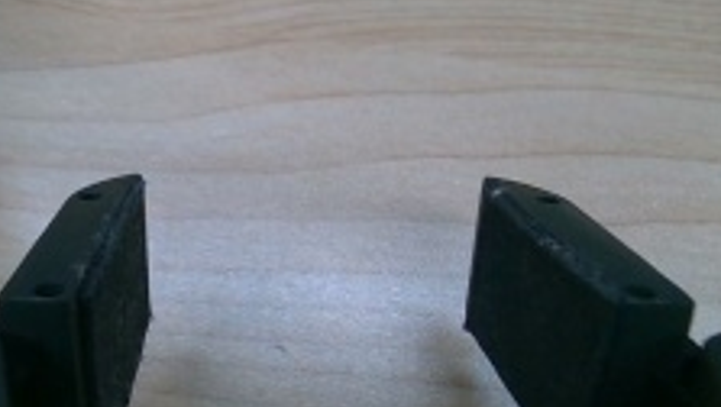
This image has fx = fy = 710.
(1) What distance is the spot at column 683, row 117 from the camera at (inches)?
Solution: Roughly 5.9 in.
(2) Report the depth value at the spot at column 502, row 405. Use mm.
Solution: I'd estimate 117 mm.
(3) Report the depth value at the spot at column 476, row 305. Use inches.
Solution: The depth is 4.6 in.
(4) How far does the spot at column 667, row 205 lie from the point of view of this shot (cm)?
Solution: 13.9 cm.
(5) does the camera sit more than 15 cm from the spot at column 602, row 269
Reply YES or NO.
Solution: NO
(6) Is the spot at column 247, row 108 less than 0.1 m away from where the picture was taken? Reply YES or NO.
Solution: NO
